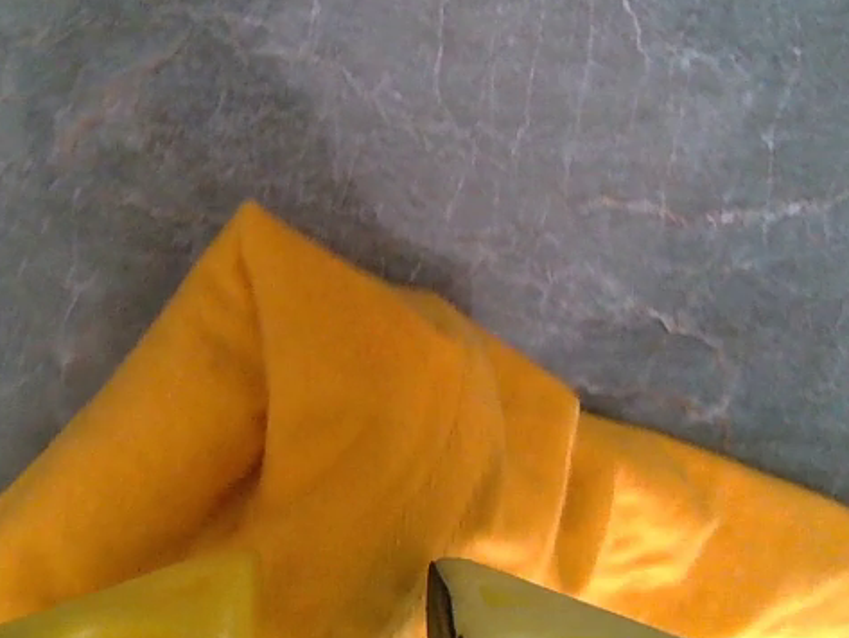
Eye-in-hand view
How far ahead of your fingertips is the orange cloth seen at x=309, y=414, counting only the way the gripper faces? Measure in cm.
Roughly 1.9 cm.

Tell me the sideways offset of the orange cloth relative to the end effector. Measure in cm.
Left by 0.5 cm.

